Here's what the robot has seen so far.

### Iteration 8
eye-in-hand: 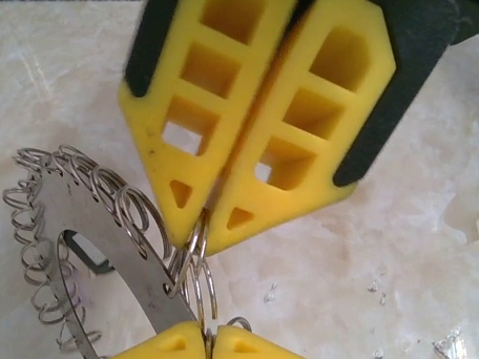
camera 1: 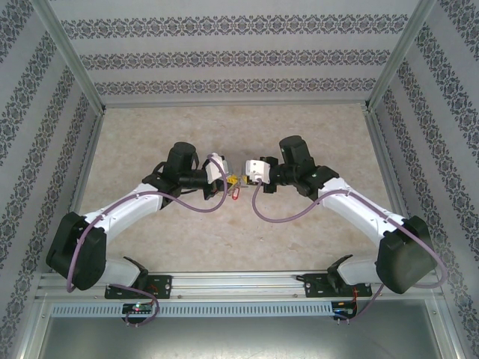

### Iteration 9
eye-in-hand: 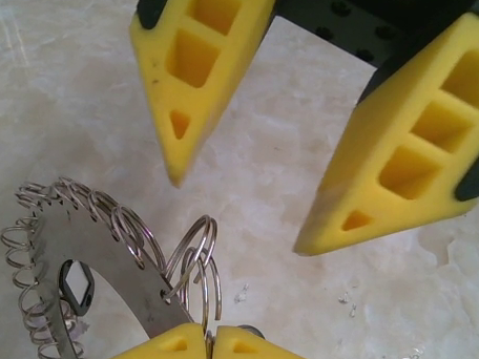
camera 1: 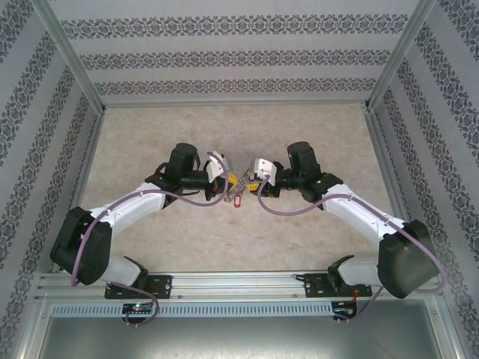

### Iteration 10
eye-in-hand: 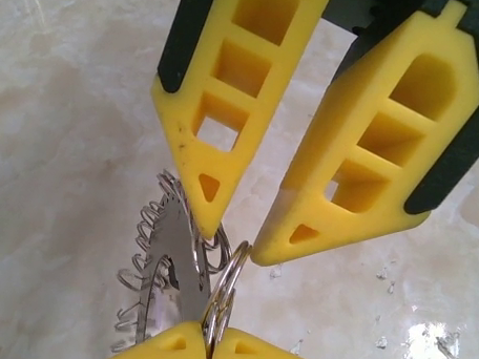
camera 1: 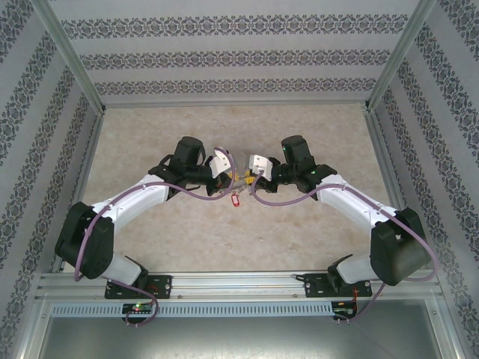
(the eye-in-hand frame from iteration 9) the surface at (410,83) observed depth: 96mm
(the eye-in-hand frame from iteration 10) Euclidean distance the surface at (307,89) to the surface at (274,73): 318mm
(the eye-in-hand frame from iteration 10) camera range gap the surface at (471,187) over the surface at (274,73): 253mm
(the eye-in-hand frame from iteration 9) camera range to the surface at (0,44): 451mm
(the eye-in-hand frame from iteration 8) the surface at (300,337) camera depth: 272mm
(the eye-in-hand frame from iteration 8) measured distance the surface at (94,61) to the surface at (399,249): 406mm
